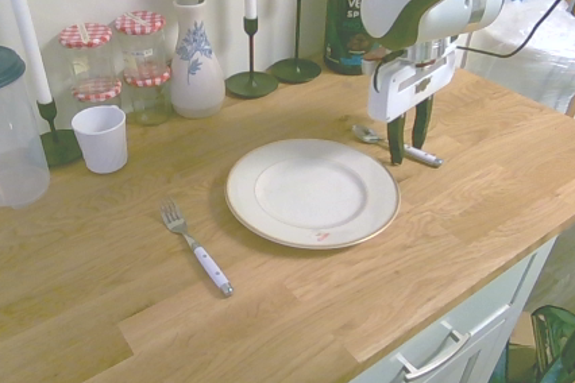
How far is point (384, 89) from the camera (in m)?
0.752
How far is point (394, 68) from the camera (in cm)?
75.8
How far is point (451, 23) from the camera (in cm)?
64.1
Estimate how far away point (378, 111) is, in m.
0.770
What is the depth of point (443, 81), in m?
0.858
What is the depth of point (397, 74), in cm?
75.3
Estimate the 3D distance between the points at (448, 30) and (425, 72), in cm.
16.8
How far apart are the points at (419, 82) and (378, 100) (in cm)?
8.9
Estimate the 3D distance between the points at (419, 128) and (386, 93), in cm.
17.2
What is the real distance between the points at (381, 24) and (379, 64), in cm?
11.3
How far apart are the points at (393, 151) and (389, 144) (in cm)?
1.3
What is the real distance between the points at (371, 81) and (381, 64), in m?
0.030
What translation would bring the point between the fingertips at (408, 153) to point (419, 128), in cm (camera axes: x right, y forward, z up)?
1.9, 0.3, 4.1
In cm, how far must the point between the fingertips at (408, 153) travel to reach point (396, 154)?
4.6
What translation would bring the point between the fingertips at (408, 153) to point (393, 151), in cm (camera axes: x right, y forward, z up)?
-3.5, -3.4, 0.1
